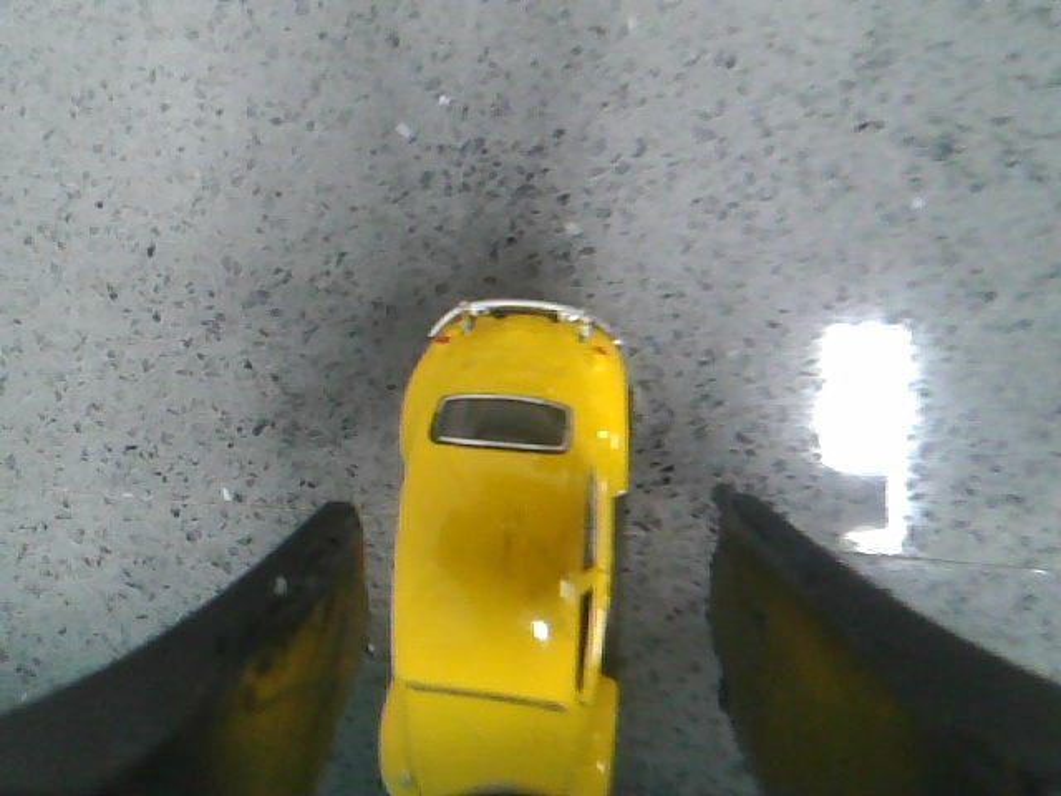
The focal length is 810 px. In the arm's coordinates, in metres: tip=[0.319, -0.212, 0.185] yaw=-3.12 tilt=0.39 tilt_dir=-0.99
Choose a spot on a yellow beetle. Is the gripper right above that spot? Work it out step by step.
Yellow beetle: pixel (503, 705)
Where the gripper would land: (542, 575)
Gap right in the picture ~ -0.004 m
Gap up in the picture ~ -0.021 m
Picture right, in the arm's axes = (cos(yaw), sin(yaw)) = (cos(-3.12), sin(-3.12)) = (-1.000, -0.022)
Picture up, in the arm's axes = (-sin(yaw), cos(yaw)) = (0.022, -1.000)
Move = gap right * picture right + gap up * picture up = -0.004 * (-1.000, -0.022) + (-0.021) * (0.022, -1.000) = (0.004, 0.021) m
Goal = tip + move = (0.319, -0.212) + (0.004, 0.021) = (0.323, -0.191) m
Length of the move = sqrt(0.004**2 + 0.021**2) = 0.021 m
Lined up (within 0.02 m)? 0.021 >= 0.02, so no
